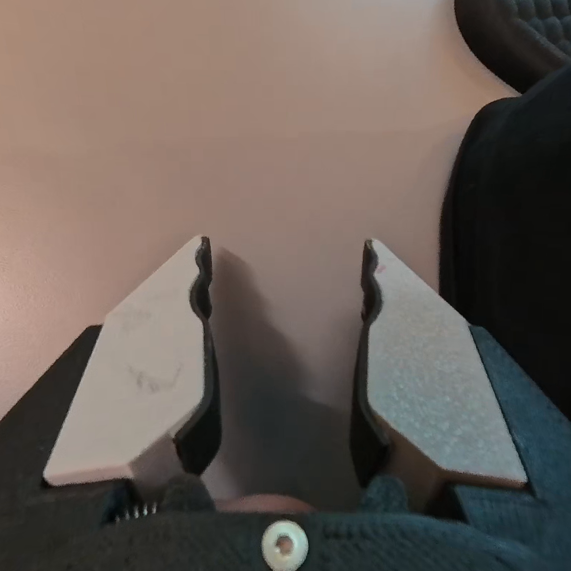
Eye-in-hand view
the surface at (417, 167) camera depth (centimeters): 21.1
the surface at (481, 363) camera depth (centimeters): 8.2
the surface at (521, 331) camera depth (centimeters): 17.1
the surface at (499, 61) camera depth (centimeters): 23.5
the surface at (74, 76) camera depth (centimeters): 16.3
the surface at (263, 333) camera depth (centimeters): 17.1
